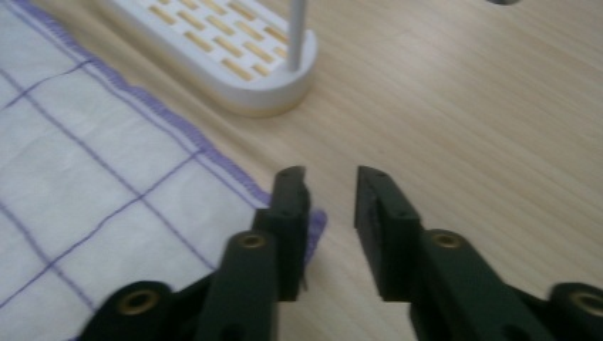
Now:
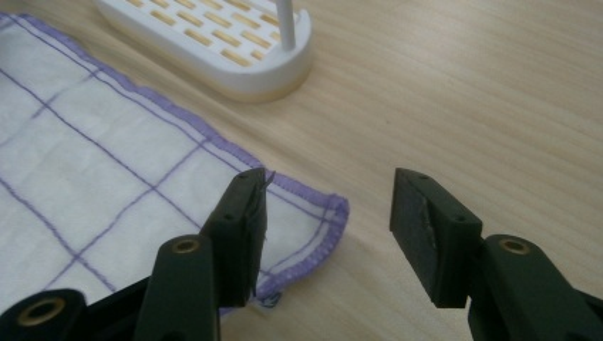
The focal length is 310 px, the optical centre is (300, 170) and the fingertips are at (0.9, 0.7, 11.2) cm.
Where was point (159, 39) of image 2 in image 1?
[158, 38]
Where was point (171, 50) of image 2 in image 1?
[169, 51]
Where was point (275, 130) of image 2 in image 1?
[270, 147]
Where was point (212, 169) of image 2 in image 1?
[204, 184]
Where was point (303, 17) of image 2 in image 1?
[310, 37]
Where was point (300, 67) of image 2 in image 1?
[302, 88]
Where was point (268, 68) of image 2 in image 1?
[271, 87]
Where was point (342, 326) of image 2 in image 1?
out of view
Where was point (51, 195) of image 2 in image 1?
[26, 195]
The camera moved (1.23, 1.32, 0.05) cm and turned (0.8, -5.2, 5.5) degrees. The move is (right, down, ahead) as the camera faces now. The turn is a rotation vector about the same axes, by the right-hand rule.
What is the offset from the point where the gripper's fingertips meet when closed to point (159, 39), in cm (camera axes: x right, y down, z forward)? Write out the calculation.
In image 1: (158, 38)
Lens distortion: small
With the camera's turn undone = (158, 38) rotated by (-0.8, 5.2, -5.5) degrees = (180, 60)
Parallax in x = 180 − 159 = 21 px
Pixels from centre = 180 − 300 = -120 px
Depth = (focal length × move right − pixels from centre × move ahead) ÷ parallax = (310 × 1.23 − (-120) × 0.05) ÷ 21 = (381.3 − (-6)) ÷ 21 = 387.3 ÷ 21 = 18.4 cm
Right of the camera = (x − centre x) × depth ÷ focal length = (159 − 300) × 18.4 ÷ 310 = -8.4 cm
Down from the camera = (y − centre y) × depth ÷ focal length = (39 − 170) × 18.4 ÷ 310 = -7.8 cm
Offset = (right, down, depth) − fingertips = (-8.4, -7.8, 18.4) − (0.9, 0.7, 11.2) = (-9.3, -8.5, 7.2) cm
Between the fingers? no
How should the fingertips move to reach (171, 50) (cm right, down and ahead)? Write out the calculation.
In image 1: (169, 51)
Lens distortion: small
With the camera's turn undone = (169, 51) rotated by (-0.8, 5.2, -5.5) degrees = (192, 71)
Parallax in x = 192 − 171 = 21 px
Pixels from centre = 192 − 300 = -108 px
Depth = (focal length × move right − pixels from centre × move ahead) ÷ parallax = (310 × 1.23 − (-108) × 0.05) ÷ 21 = (381.3 − (-5.4)) ÷ 21 = 386.7 ÷ 21 = 18.4 cm
Right of the camera = (x − centre x) × depth ÷ focal length = (171 − 300) × 18.4 ÷ 310 = -7.7 cm
Down from the camera = (y − centre y) × depth ÷ focal length = (50 − 170) × 18.4 ÷ 310 = -7.1 cm
Offset = (right, down, depth) − fingertips = (-7.7, -7.1, 18.4) − (0.9, 0.7, 11.2) = (-8.6, -7.8, 7.2) cm
Between the fingers? no
